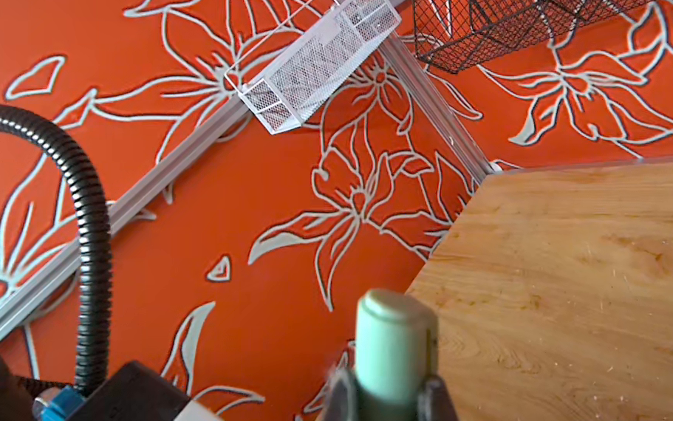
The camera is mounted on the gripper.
- Compute the norm of the vector from the surface at (613, 123) to the surface at (477, 416). (in inches) No need to be exact.
- The distance is about 17 in.
- Compute the norm of the vector from the surface at (213, 103) to the surface at (13, 169). (in inches) No need to be exact.
- The distance is about 11 in.
- Compute the norm of the vector from the surface at (530, 73) to the surface at (569, 21). (in inches) No need to be exact.
- The distance is about 5 in.
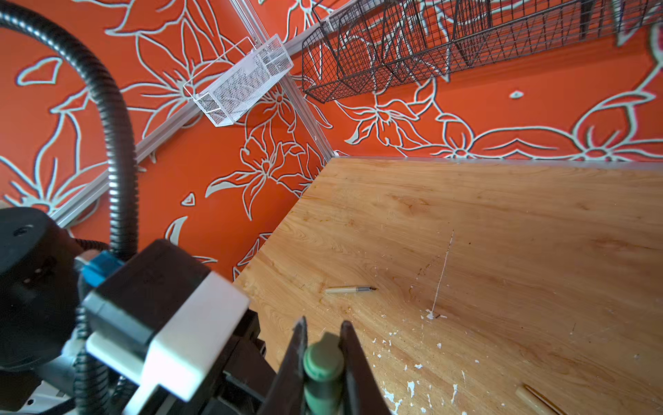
- Compute the norm of the vector from the surface at (265, 137) to the surface at (422, 121). (in inches) No need to be exact.
- The distance is about 20 in.
- Compute the norm of the vector from the surface at (368, 192) to the surface at (459, 187). (in inches) No need to be exact.
- The distance is about 9 in.
- Compute the norm of the vector from the surface at (391, 193) to the surface at (348, 363). (in inches) No need to be exact.
- The distance is about 24 in.
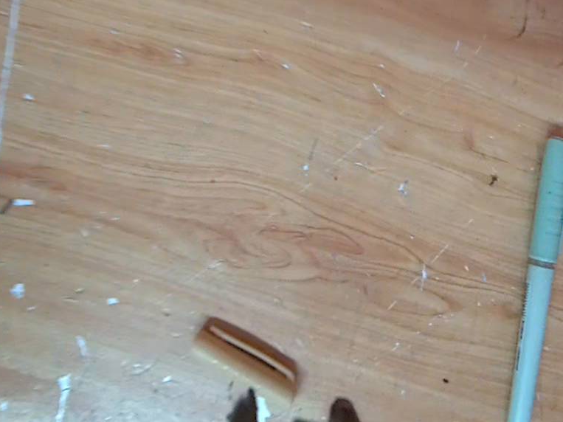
- Compute the norm of the vector from the surface at (26, 125) to the surface at (404, 241). (in inches) No need to be exact.
- The distance is about 8 in.
- Compute the norm of the vector from the surface at (512, 164) to the surface at (318, 227). (in inches) No need to be exact.
- The distance is about 4 in.
- Compute the norm of the vector from the surface at (429, 353) to the surface at (520, 374). (in inches) No need to be exact.
- The distance is about 2 in.
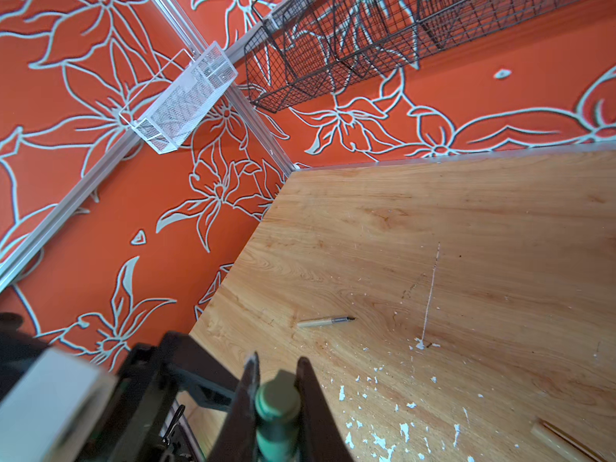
- Compute the norm of the vector from the surface at (540, 291) to the surface at (44, 155). (in inches) No need to be exact.
- The distance is about 35 in.
- Compute the norm of the vector from the surface at (164, 71) to the surface at (391, 322). (in inches) No need to be exact.
- The distance is about 30 in.
- Compute the norm of the vector from the surface at (287, 163) to the surface at (468, 214). (in inches) No need to be exact.
- The distance is about 24 in.
